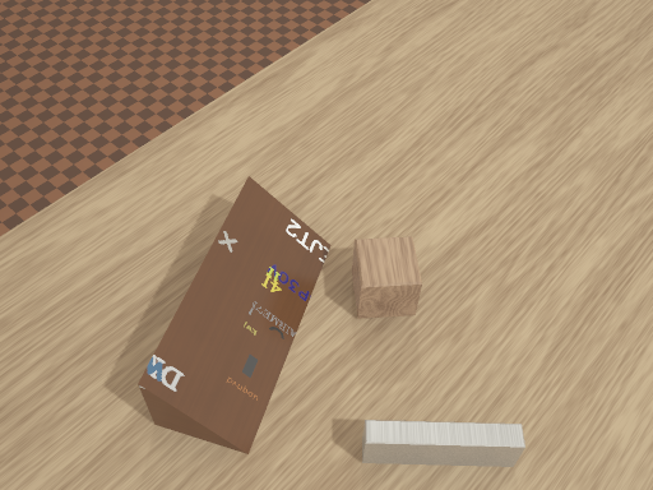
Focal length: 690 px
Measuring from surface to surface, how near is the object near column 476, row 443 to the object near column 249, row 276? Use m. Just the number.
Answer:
0.059
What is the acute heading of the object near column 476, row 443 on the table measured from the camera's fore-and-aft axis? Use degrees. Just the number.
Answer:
90
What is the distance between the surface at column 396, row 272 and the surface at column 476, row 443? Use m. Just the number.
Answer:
0.112
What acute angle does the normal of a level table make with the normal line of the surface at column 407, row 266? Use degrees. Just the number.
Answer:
0
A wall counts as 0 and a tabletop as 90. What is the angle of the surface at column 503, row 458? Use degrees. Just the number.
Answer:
0
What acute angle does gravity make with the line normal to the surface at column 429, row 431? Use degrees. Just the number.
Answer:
0
